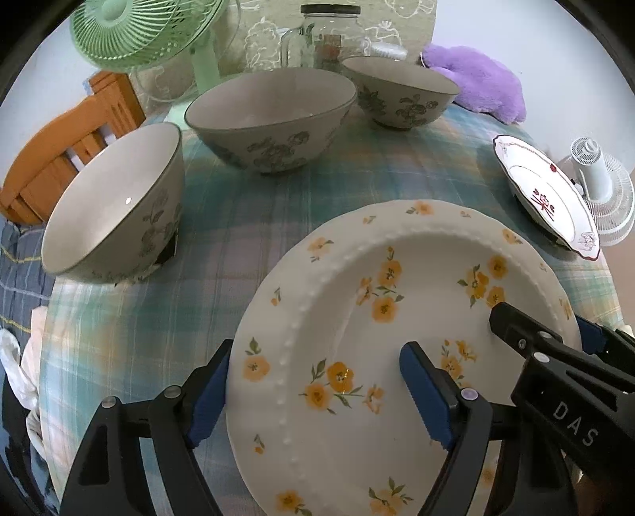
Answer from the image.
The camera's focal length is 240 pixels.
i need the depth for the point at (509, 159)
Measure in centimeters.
Looks like 19.1 cm.

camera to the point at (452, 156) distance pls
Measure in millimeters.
Close to 207 mm.

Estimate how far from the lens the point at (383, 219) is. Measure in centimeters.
It's about 12.4 cm away.

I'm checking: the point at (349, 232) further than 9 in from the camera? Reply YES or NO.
NO

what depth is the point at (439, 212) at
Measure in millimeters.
Approximately 127 mm.

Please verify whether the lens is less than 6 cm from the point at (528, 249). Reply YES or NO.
NO

